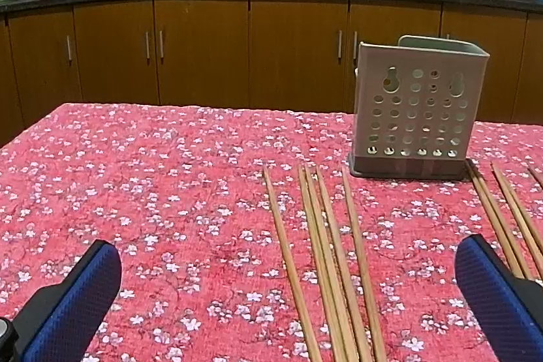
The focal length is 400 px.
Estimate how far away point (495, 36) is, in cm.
150.3
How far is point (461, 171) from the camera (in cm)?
42.1
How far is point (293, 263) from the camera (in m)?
0.293
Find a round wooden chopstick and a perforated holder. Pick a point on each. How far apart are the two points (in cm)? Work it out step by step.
Round wooden chopstick: at (327, 203), depth ≈ 36.8 cm
Perforated holder: at (418, 92), depth ≈ 38.4 cm
Offset across the image ≈ 14.0 cm
Depth offset = 38.4 − 36.8 = 1.6 cm
Total distance = √(offset across the image² + depth offset²) = √(14.0² + 1.6²) = 14.1 cm
